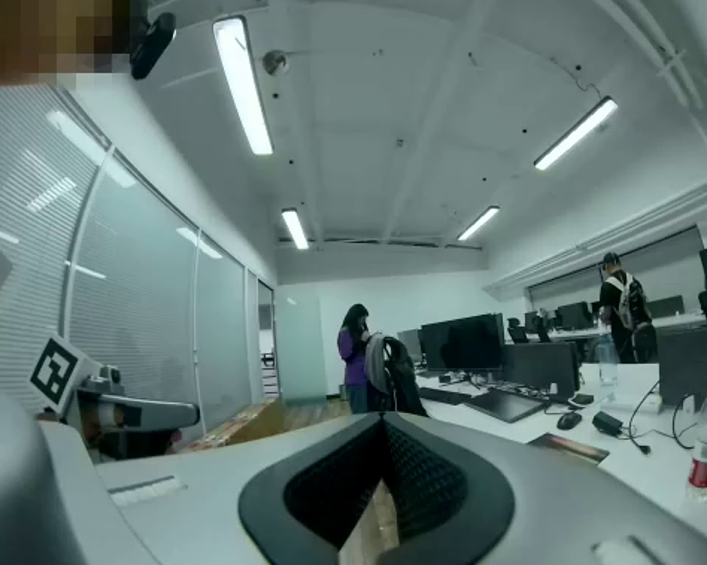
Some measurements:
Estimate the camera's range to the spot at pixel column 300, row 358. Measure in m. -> 4.267 m
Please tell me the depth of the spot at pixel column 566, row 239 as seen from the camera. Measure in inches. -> 111.1 in
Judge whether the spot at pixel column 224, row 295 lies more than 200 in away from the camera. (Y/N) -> N
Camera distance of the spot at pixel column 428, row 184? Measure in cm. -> 341.3 cm
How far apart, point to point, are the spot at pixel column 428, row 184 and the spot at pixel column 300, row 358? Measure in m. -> 3.953 m
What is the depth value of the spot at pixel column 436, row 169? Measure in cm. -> 307.8 cm
